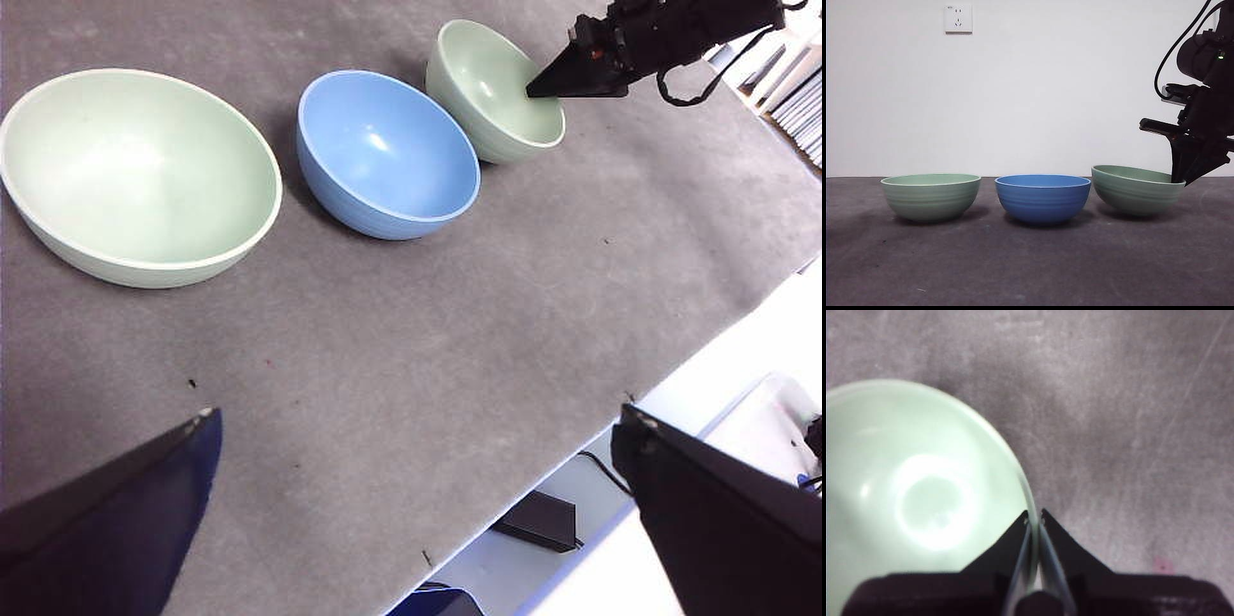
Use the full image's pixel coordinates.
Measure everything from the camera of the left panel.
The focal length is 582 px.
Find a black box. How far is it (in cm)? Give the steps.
Pixel: (540, 520)
Opposite edges: (532, 543), (548, 495)
Size in the image = sqrt((548 - 532)^2 + (543 - 495)^2) = 51 px
Real size: about 10.7 cm
Depth = focal length * real size / size in the image = 582 * 10.7 / 51 = 122.1 cm
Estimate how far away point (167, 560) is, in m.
0.107
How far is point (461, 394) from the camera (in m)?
0.393
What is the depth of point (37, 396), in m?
0.284
